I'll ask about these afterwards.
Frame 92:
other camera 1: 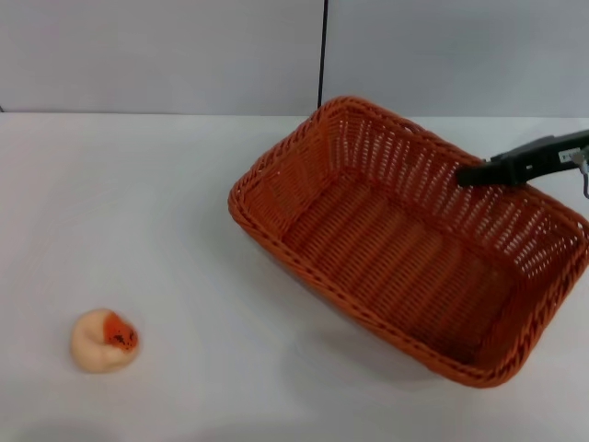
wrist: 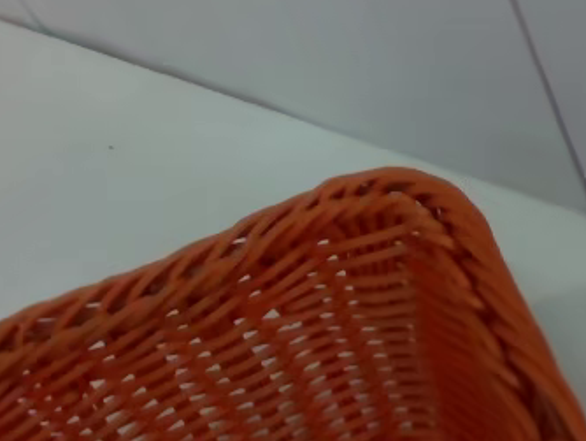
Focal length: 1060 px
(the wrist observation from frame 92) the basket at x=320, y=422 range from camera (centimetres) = 34
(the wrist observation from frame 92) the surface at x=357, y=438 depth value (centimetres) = 34
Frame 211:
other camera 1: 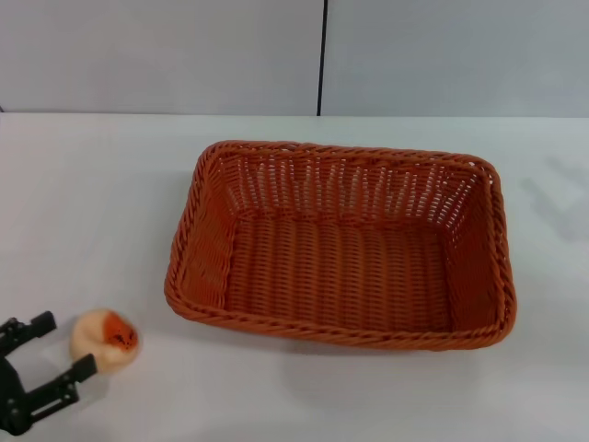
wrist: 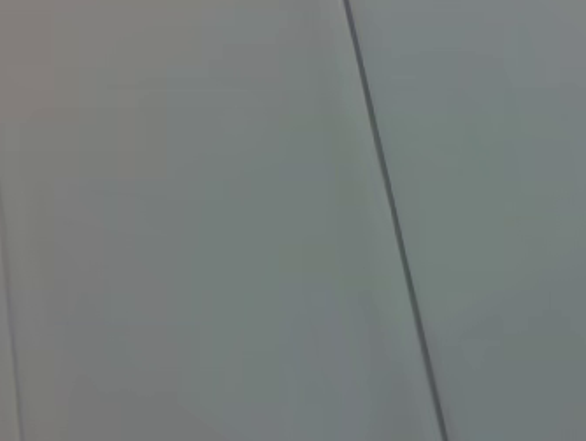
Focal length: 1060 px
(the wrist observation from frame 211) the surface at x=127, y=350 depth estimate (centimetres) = 65
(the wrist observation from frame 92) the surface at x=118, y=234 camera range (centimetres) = 53
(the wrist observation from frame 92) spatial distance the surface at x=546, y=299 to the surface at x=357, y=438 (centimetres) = 9
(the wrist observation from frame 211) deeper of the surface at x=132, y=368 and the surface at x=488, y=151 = surface at x=132, y=368
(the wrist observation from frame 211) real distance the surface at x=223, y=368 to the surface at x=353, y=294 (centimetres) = 10
